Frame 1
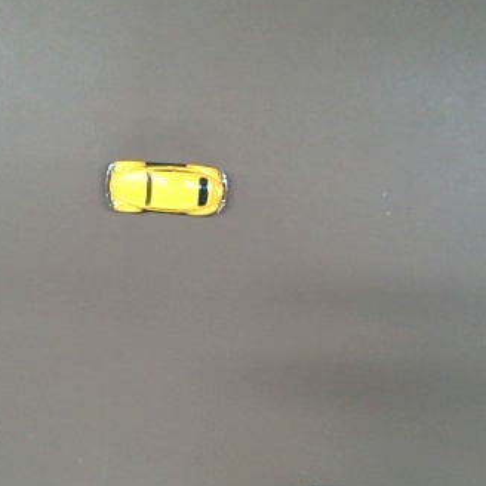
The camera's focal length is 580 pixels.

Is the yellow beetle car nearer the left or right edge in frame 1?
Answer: Left.
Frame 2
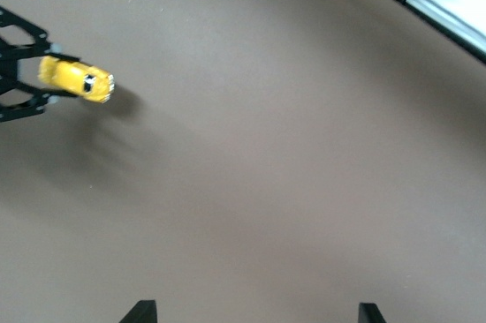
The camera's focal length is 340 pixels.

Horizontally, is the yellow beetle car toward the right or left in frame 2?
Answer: Left.
